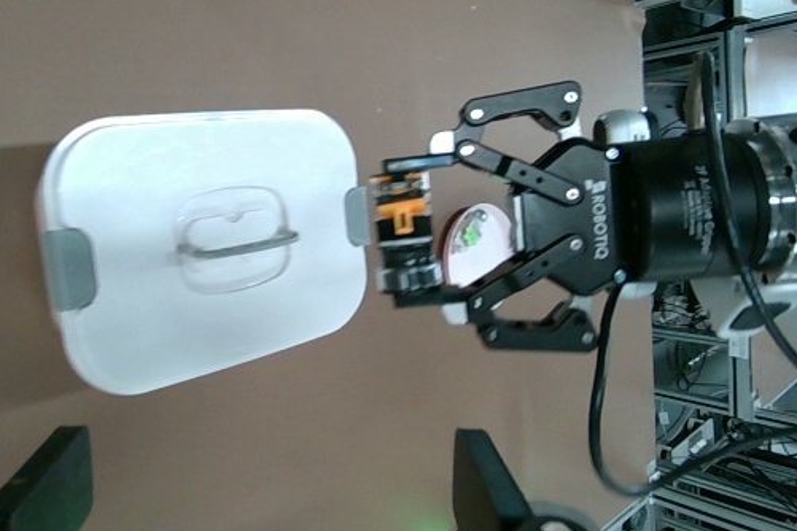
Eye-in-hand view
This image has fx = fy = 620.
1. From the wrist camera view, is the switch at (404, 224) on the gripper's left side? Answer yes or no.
no
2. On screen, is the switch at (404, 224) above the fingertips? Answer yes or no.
yes
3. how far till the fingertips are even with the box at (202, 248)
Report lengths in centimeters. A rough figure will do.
about 40 cm
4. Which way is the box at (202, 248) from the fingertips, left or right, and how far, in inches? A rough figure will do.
left: 3 in
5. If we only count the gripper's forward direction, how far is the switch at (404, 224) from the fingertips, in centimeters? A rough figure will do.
about 15 cm
